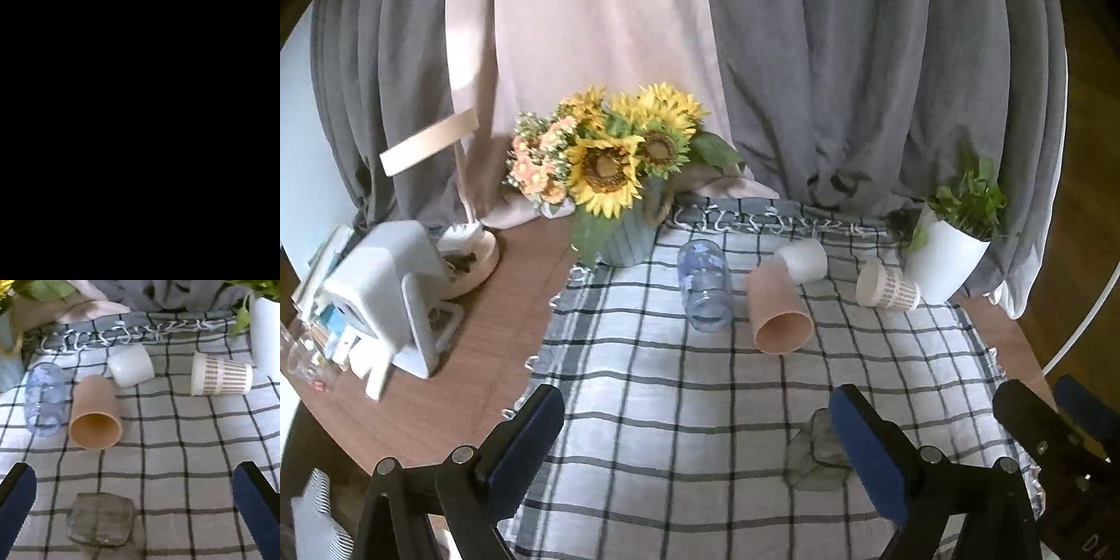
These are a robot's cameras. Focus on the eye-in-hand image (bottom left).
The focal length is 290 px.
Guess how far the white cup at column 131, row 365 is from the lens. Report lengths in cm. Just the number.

47.5

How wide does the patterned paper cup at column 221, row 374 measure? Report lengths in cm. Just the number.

5.9

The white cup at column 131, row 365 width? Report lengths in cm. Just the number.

7.0

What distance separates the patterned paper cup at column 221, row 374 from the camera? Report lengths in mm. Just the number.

426

